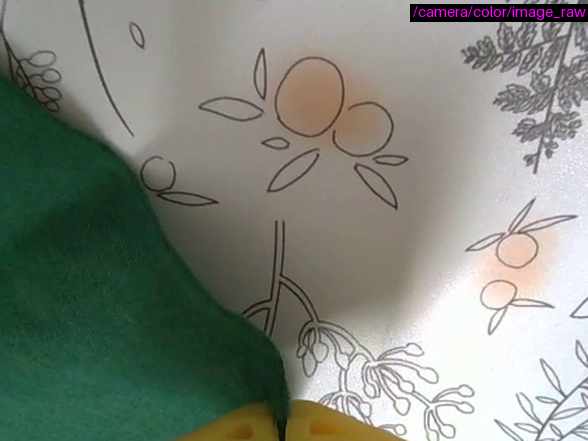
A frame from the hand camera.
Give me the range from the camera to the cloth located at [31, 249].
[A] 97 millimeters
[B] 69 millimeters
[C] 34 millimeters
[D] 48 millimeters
A
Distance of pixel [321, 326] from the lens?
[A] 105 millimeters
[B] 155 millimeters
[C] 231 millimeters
A
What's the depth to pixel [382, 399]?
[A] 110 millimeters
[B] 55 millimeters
A
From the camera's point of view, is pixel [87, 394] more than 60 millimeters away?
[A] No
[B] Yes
B
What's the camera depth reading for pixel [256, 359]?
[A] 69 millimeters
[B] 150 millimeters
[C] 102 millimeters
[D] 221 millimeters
C
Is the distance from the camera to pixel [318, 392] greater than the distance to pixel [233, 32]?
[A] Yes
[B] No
A
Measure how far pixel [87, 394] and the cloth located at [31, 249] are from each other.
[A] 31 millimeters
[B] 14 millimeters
A
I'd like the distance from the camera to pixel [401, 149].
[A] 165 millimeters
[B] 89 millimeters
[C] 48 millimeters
B
